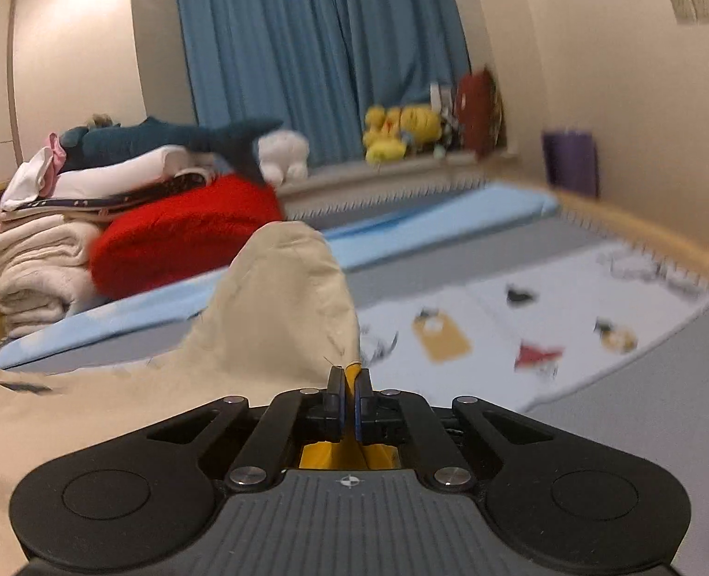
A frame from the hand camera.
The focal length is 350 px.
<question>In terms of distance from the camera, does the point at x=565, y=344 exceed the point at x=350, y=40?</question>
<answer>nope</answer>
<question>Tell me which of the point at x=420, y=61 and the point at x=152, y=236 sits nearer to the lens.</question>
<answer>the point at x=152, y=236</answer>
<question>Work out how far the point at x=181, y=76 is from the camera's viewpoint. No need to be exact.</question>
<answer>1.5 meters</answer>
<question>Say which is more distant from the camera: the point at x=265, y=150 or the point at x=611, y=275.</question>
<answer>the point at x=265, y=150</answer>
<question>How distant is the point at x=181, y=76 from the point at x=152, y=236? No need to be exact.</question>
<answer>1.3 meters</answer>
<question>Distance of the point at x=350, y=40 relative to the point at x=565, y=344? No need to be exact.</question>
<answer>2.0 meters</answer>
